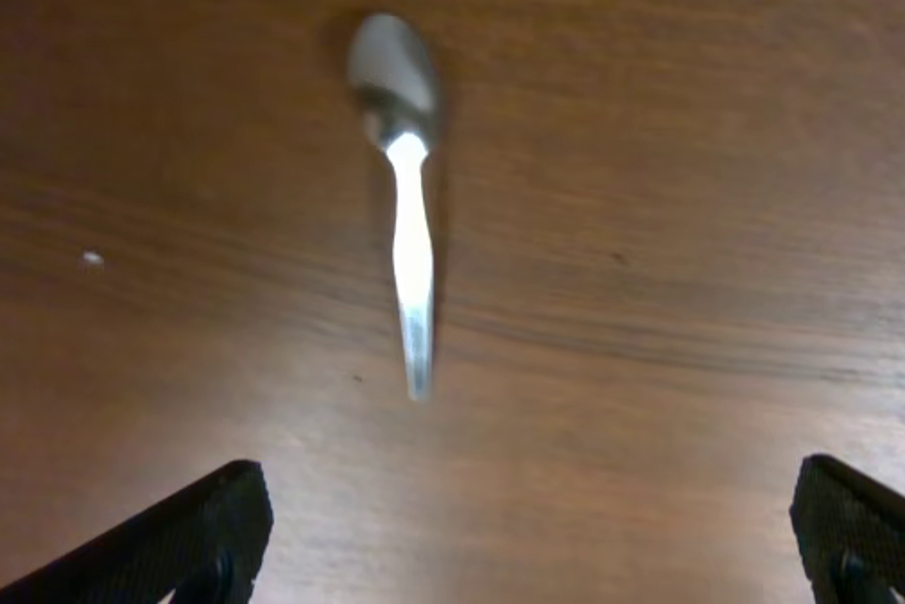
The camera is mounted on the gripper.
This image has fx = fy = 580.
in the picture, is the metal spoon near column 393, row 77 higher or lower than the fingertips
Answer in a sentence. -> The metal spoon near column 393, row 77 is higher in the picture.
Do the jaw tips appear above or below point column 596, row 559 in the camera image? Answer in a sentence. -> In the camera image, the jaw tips are above point column 596, row 559.
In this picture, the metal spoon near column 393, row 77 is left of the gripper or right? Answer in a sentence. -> With the gripper as reference, the metal spoon near column 393, row 77 sits to the left.
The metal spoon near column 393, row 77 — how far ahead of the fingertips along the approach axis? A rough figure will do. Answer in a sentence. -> The approach depth from the fingertips to the metal spoon near column 393, row 77 is about 0.12 m.
